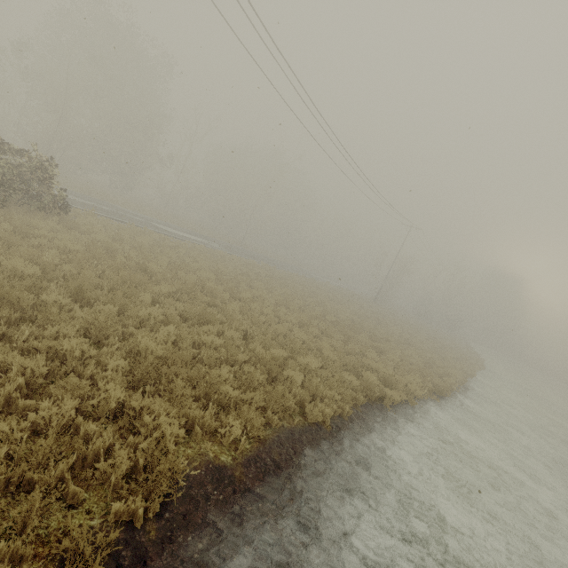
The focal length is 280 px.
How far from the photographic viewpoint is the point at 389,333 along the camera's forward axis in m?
21.5

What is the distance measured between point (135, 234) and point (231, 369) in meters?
12.3

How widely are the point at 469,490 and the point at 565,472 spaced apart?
7.52 meters

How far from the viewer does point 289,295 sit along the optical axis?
17.0 meters

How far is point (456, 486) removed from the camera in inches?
283

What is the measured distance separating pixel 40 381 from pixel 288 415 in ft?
15.4

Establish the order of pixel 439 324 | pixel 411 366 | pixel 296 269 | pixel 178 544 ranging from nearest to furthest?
pixel 178 544 < pixel 411 366 < pixel 296 269 < pixel 439 324

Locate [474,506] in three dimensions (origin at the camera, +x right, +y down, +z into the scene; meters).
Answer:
(4.52, 5.28, 6.75)

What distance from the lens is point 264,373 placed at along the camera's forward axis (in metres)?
7.39

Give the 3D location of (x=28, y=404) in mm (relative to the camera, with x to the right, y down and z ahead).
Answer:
(-3534, 1666, 3934)

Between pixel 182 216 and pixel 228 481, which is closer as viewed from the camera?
pixel 228 481

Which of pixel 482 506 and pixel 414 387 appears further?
pixel 414 387

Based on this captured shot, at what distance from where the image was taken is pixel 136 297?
8102mm

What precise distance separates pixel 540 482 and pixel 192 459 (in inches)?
457

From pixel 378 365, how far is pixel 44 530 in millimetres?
10540

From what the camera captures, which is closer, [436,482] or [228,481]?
[228,481]

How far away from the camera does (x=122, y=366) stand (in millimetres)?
5402

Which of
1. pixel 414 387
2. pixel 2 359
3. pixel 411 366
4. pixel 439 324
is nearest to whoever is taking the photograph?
pixel 2 359

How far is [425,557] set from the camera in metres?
4.80

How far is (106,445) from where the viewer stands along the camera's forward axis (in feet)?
12.4

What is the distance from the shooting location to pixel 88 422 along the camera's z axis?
431 centimetres
